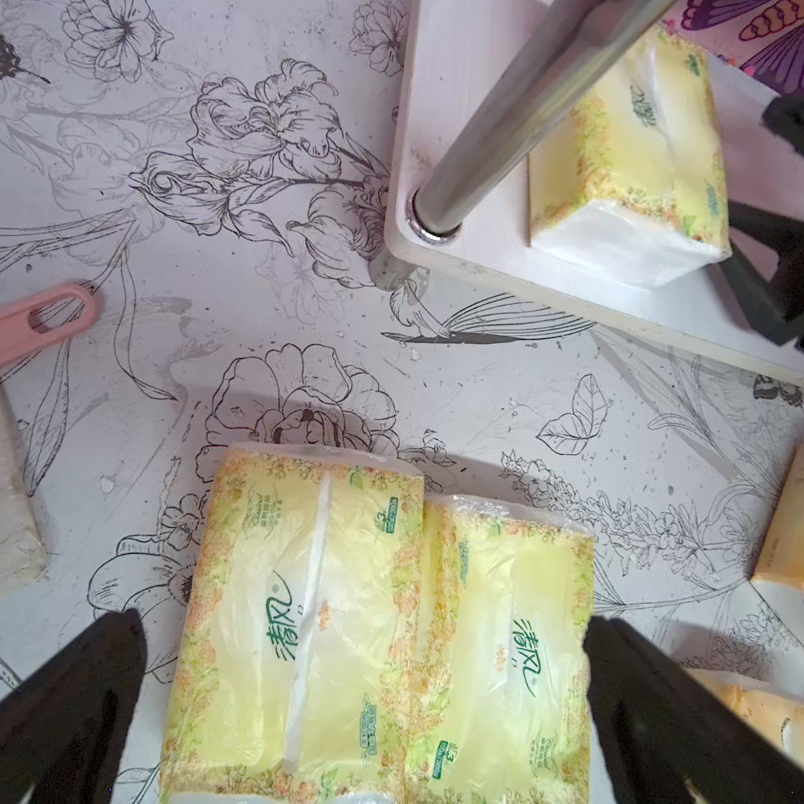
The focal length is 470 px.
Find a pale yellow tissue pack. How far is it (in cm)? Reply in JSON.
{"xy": [628, 162], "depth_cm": 21.1}
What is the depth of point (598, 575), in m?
0.289
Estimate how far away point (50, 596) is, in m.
0.201
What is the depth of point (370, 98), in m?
0.314
